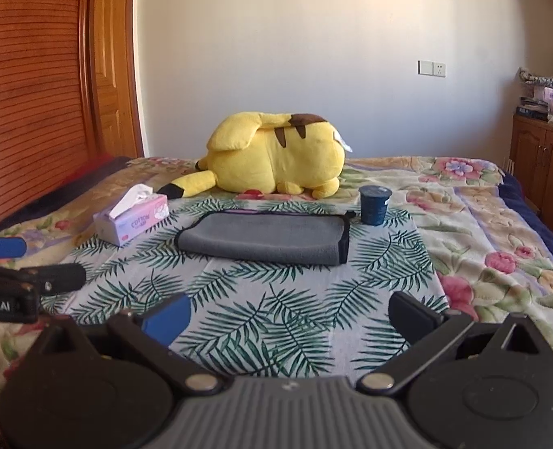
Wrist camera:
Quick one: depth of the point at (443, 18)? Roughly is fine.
Roughly 1.21 m.
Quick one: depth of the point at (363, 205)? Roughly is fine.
Roughly 0.57 m.
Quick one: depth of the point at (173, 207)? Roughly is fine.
Roughly 0.69 m.
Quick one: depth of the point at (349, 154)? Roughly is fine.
Roughly 1.72 m.
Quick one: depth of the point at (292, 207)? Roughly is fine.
Roughly 0.67 m.
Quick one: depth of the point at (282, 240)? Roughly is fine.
Roughly 0.51 m.
